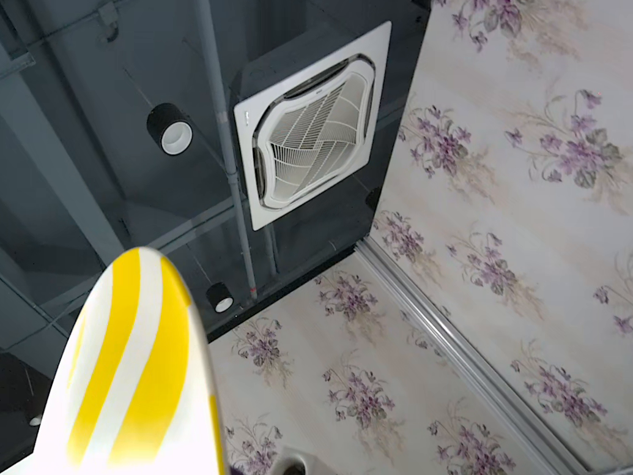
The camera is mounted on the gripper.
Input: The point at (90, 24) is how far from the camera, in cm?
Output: About 200cm.
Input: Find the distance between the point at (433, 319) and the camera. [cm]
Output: About 91cm.
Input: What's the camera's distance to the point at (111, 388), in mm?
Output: About 155mm.
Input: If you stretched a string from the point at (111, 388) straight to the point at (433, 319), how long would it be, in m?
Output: About 0.82m.
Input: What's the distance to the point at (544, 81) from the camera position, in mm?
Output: About 573mm.
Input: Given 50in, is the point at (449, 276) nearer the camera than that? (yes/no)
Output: Yes.
